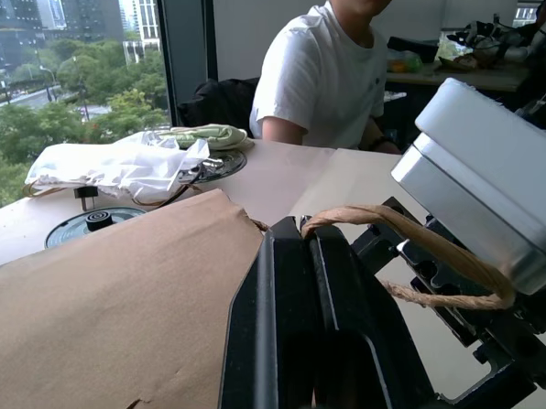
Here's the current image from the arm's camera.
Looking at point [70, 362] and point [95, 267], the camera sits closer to point [70, 362].
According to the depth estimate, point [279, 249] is 0.07 m from the camera.
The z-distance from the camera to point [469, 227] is 0.09 m.
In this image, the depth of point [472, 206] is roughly 0.08 m.
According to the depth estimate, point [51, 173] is 0.52 m from the camera.
